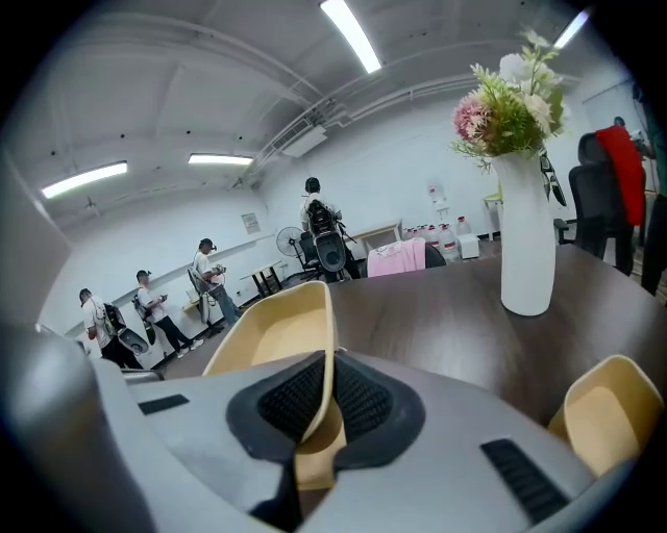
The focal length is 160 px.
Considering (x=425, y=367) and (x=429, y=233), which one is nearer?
(x=425, y=367)

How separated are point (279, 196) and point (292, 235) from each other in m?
1.134

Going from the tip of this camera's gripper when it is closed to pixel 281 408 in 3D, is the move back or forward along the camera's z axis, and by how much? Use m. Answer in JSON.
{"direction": "back", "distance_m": 0.040}

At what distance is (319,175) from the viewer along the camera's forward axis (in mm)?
3106

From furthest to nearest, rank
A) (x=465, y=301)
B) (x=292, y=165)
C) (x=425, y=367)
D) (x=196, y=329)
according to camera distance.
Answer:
(x=292, y=165) > (x=196, y=329) > (x=465, y=301) > (x=425, y=367)

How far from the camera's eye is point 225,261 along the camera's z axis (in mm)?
3079

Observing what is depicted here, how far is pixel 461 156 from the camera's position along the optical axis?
5.884 ft

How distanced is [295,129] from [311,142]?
434 mm

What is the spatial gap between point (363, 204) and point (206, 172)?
11.114 feet

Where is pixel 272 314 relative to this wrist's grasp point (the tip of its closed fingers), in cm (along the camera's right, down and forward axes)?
(-6.6, -0.3, 6.9)

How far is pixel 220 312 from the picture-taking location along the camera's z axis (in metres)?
2.858

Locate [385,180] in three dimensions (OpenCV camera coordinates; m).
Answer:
(0.939, -1.698, 2.578)

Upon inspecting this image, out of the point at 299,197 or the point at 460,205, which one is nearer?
the point at 460,205

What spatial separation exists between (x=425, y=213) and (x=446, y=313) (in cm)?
285.3

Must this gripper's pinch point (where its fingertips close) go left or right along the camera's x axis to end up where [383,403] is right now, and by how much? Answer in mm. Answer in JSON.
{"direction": "right", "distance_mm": 33}

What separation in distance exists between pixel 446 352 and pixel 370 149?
10.995 ft

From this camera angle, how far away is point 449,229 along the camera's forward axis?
1.971 metres

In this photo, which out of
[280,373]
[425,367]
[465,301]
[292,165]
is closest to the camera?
[280,373]

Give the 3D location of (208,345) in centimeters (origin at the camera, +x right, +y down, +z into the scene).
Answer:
(-46.4, 26.9, 46.4)

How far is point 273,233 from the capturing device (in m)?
4.219

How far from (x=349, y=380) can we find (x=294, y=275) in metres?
4.534

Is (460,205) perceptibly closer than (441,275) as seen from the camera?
No

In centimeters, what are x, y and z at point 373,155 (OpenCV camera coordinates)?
(73.3, -217.4, 247.5)

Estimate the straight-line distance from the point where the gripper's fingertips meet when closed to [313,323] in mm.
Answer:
56

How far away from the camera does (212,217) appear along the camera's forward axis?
9.364 ft

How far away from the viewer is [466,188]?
1.954 meters

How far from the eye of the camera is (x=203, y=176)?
2.423m
